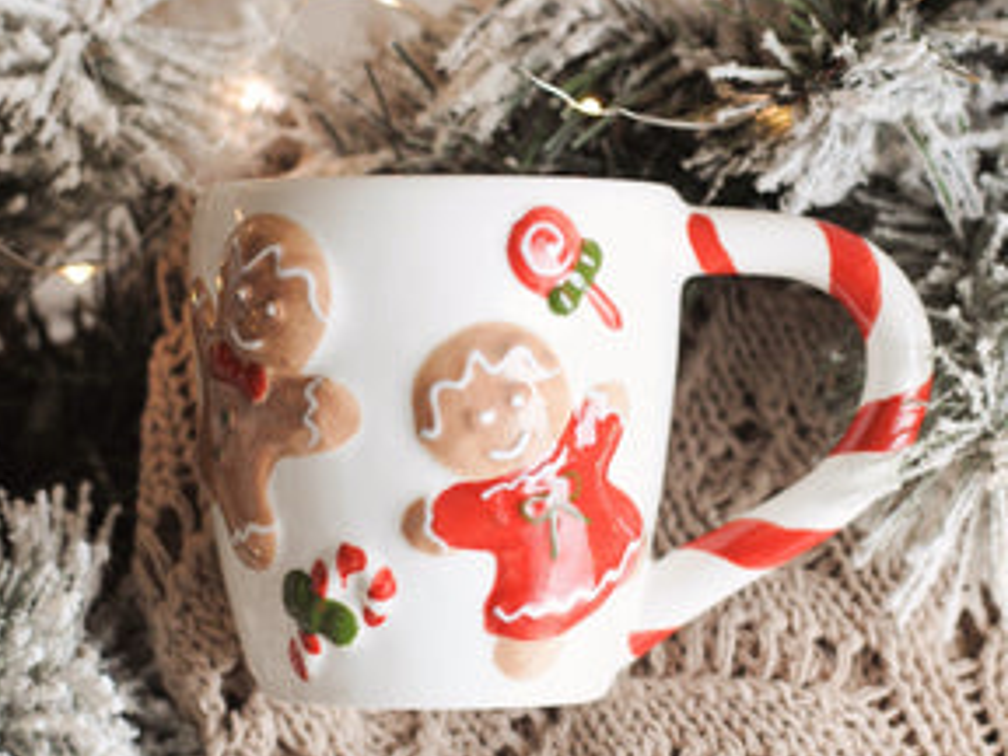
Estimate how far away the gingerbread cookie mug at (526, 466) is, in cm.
43.1
